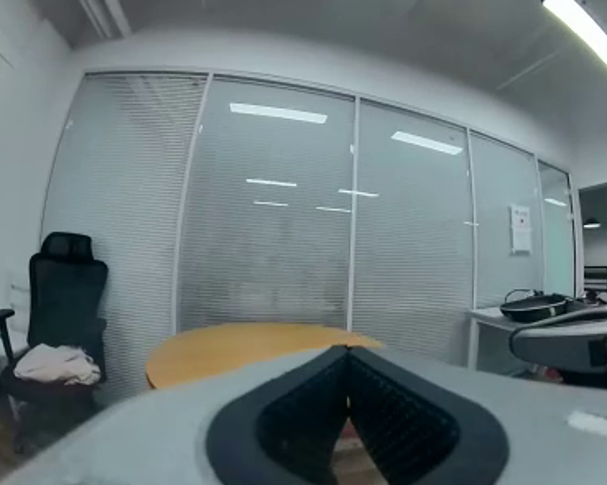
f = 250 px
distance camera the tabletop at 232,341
1.11 m

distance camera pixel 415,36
1.82 m

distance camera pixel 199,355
0.89 m

